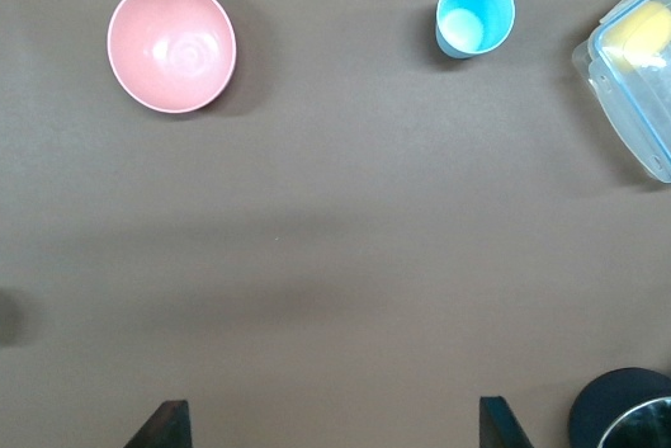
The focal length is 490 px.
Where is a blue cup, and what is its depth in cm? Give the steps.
Location: (475, 6)
Opposite edges: (436, 15), (514, 15)
Apparent span = 514 - 436 = 78 px
Actual span ≈ 8.3 cm
Distance from the camera = focal length × actual span / apparent span = 490 × 8.3 / 78 = 52.1 cm
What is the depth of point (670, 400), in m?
0.54
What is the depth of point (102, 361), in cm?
61.1
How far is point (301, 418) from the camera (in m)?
0.62
